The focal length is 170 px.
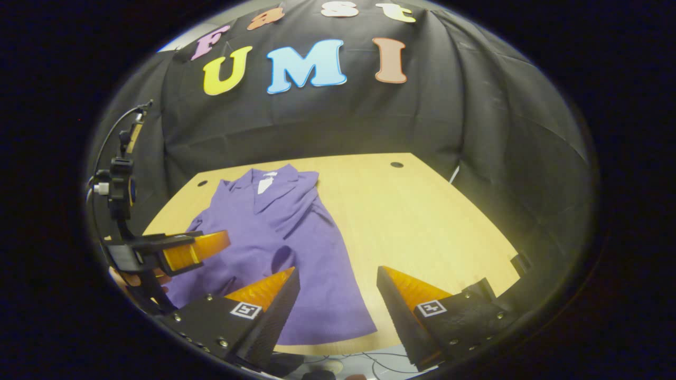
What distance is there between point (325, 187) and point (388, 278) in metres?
0.413

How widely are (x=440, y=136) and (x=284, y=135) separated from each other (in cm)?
74.0

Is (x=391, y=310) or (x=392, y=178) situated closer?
(x=391, y=310)

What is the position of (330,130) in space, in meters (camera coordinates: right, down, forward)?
(-0.035, -0.312, 0.682)

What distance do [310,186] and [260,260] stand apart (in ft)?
0.884

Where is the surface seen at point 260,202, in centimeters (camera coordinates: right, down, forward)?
(-21.7, 2.5, 43.1)

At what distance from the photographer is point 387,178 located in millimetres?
549

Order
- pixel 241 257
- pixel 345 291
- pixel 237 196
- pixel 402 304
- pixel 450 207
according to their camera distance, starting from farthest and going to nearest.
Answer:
pixel 237 196, pixel 450 207, pixel 241 257, pixel 345 291, pixel 402 304

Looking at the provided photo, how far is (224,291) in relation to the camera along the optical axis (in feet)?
0.562

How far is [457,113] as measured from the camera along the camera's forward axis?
0.591 metres

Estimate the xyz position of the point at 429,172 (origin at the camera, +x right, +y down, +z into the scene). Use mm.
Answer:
(345, -94, 581)

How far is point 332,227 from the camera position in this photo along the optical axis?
35.0 centimetres

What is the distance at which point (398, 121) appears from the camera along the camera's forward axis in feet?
2.208

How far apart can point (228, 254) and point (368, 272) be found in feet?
0.901

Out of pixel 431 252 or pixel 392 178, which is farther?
pixel 392 178

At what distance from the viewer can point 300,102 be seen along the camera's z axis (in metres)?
0.600

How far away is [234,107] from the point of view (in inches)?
22.85

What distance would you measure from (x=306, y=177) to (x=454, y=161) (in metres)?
0.754

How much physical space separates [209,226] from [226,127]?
573mm

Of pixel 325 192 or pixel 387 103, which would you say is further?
pixel 387 103

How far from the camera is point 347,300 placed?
0.705 ft

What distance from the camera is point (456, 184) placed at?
2.420 ft

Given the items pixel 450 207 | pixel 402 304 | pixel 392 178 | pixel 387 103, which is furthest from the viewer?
pixel 387 103
